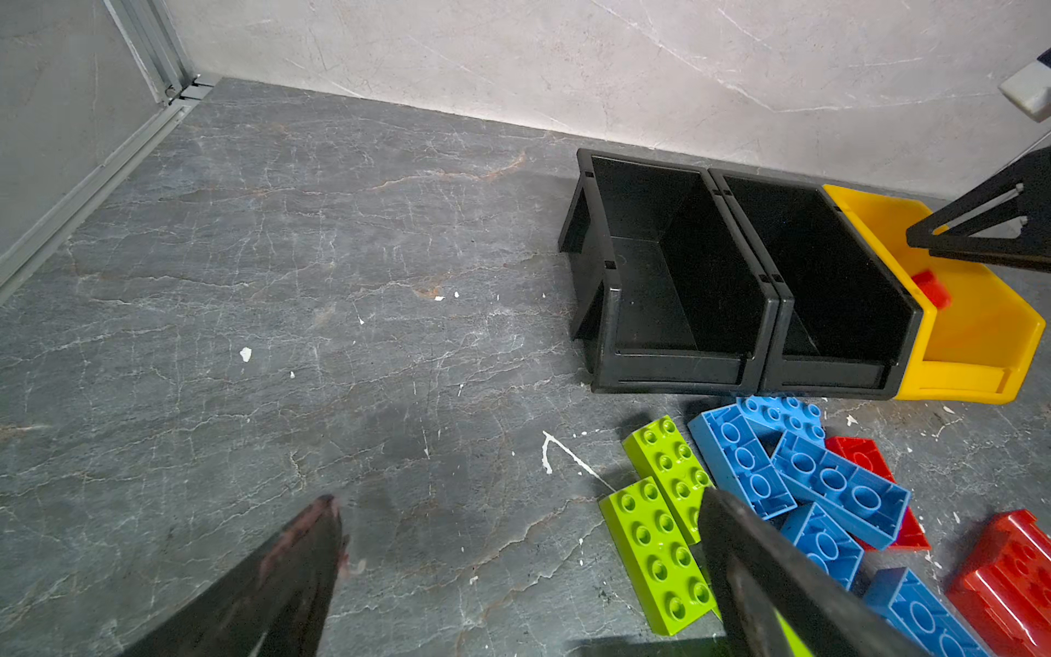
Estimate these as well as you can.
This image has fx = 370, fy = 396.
To reach the green brick at <673, 592>, which way would the red lego at <859, 450> need to slide across the image, right or left?
left
In terms of width, is the green brick at <673, 592> smaller than 2.5 cm? Yes or no?
no
The red lego at <859, 450> doesn't move. Which direction in the frame, up or down, does the green brick at <673, 592> have to travel to reach it?
up
